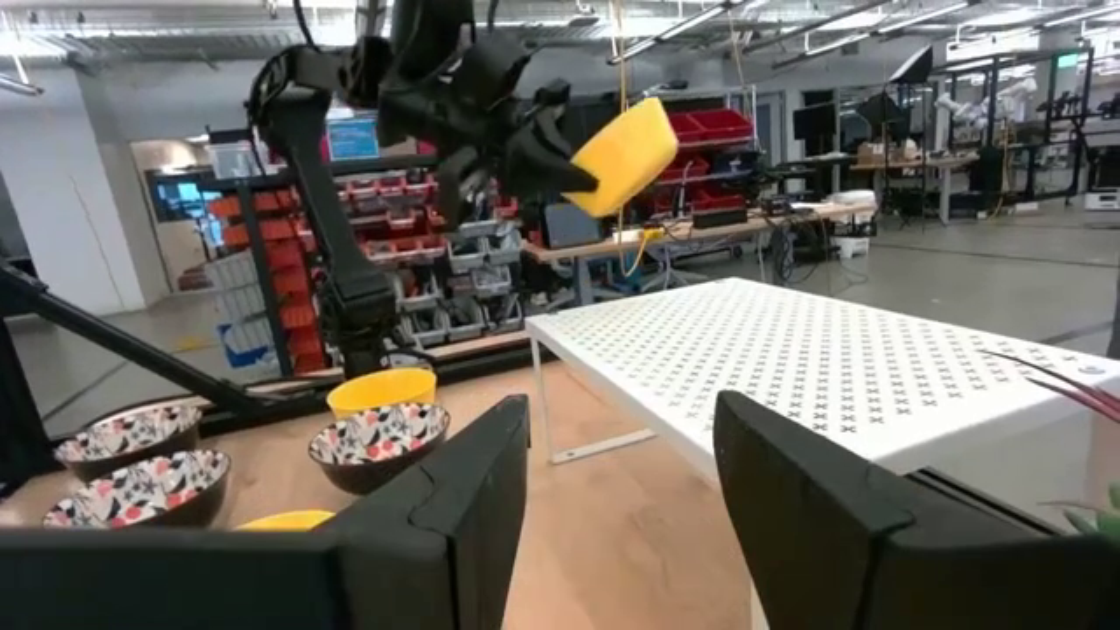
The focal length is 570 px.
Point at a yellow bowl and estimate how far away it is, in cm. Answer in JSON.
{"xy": [398, 385], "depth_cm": 65.2}
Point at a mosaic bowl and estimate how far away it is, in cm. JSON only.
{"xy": [375, 443], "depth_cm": 53.4}
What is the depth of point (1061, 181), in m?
4.595
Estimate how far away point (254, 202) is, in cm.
269.8
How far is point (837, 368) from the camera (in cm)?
30.8
